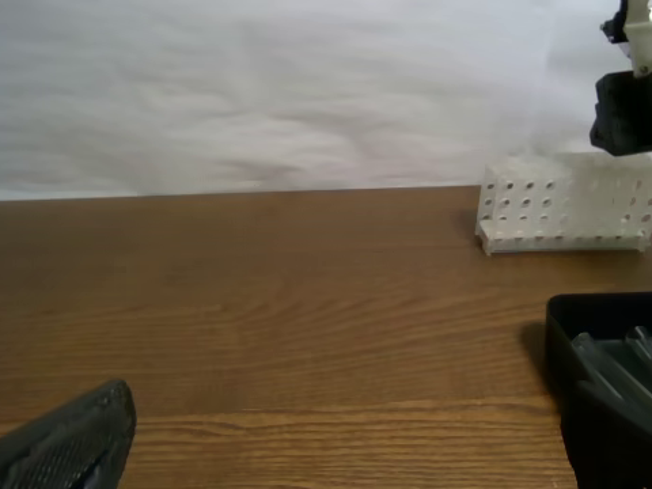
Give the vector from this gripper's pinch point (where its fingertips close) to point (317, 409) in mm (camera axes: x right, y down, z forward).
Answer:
(-10, 81, 216)

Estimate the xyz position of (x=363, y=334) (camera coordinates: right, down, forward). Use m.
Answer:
(0.032, 0.077, 0.376)

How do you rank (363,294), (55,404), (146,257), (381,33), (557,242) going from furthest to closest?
(381,33) → (146,257) → (557,242) → (363,294) → (55,404)

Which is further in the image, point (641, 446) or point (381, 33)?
point (381, 33)

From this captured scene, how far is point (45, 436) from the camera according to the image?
0.249 ft

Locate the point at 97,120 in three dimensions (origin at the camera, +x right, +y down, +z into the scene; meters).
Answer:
(-0.301, -0.164, 0.591)

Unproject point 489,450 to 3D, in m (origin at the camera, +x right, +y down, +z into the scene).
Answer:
(0.105, 0.132, 0.276)

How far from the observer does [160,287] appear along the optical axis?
1.477 feet

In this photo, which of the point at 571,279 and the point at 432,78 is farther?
the point at 432,78

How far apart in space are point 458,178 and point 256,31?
333 mm

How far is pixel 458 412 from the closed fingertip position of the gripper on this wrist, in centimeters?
23.9

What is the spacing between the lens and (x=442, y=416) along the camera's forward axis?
0.30m

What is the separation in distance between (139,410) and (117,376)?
44mm

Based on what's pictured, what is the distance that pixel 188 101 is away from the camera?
0.58 meters

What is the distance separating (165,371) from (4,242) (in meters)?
0.34

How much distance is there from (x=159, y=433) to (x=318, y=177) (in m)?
0.41

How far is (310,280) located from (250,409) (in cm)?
16.1

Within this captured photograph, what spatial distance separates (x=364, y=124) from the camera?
0.59 metres

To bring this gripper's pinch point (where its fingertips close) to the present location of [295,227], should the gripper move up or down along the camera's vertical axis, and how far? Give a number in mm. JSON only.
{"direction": "up", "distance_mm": 57}

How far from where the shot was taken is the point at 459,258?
47.0cm

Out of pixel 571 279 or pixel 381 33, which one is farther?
pixel 381 33

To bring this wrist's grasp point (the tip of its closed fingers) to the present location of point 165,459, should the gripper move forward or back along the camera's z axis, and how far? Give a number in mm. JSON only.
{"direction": "forward", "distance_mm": 189}

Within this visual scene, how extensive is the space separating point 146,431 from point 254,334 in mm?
112

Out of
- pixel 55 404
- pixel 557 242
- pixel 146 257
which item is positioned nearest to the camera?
pixel 55 404

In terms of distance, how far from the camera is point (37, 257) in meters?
0.51

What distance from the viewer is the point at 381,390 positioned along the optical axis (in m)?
0.32

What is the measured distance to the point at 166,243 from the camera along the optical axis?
0.53m
